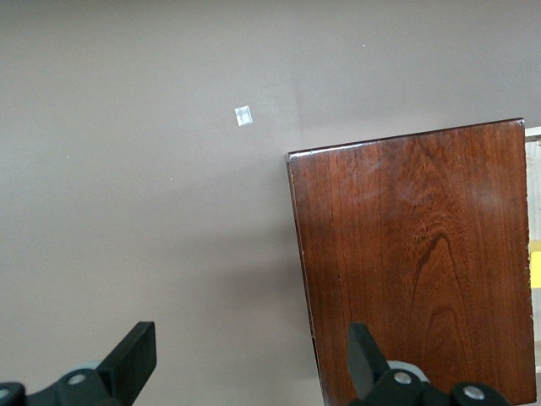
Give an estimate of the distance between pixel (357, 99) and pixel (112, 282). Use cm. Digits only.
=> 54.1
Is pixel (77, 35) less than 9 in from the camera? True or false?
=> False.
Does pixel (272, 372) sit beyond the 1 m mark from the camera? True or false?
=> False.
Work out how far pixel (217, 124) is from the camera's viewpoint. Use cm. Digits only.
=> 55.4
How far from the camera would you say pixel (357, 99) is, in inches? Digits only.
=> 21.5
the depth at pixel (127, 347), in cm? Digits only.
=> 12.6
